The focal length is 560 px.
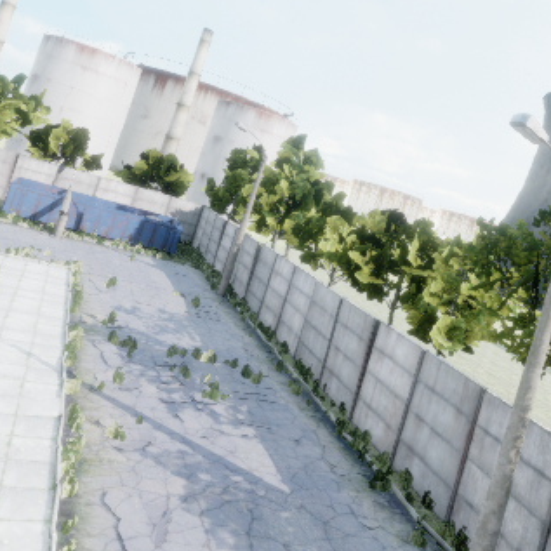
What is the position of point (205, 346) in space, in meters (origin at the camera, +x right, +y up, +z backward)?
(-2.80, -2.74, -24.82)

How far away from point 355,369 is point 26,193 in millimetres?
27484

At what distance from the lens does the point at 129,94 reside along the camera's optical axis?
76.1m

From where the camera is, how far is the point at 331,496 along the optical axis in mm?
15955

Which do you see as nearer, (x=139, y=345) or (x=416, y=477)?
(x=416, y=477)

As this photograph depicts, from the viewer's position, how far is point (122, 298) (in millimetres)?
28213

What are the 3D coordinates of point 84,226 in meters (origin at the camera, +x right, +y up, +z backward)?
(-13.18, 3.73, -40.37)

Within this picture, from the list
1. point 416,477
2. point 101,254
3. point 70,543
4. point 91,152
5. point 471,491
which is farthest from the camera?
point 91,152

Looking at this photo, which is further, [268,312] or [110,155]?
[110,155]

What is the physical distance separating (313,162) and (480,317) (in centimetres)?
1747

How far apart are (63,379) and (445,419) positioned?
36.4 ft

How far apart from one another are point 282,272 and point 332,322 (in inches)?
278

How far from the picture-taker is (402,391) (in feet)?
62.0

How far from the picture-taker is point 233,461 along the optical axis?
16.3 metres

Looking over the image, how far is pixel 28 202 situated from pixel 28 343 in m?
22.0

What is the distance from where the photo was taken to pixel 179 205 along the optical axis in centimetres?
4914

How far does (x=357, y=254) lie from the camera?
93.8 ft

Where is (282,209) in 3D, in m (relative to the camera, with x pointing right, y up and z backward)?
(0.54, 4.66, -37.85)

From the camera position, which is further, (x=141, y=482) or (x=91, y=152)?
(x=91, y=152)

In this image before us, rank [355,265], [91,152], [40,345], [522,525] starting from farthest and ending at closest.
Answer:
1. [91,152]
2. [355,265]
3. [40,345]
4. [522,525]

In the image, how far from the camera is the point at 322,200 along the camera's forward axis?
1690 inches

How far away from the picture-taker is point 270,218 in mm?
38119

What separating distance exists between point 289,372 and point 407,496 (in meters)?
8.82
